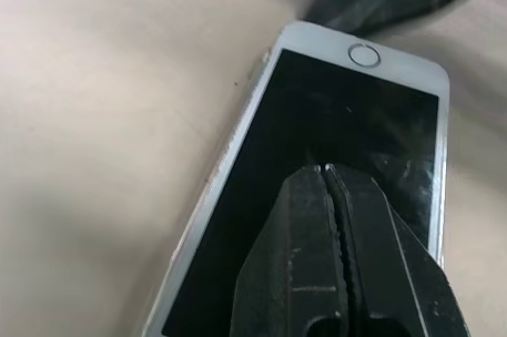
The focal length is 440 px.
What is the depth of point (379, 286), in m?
0.060
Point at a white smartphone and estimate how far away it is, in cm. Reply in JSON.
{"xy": [337, 98], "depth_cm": 12.5}
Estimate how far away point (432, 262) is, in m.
0.064
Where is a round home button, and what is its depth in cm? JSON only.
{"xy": [363, 54], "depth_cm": 13.5}
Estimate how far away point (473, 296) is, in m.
0.104
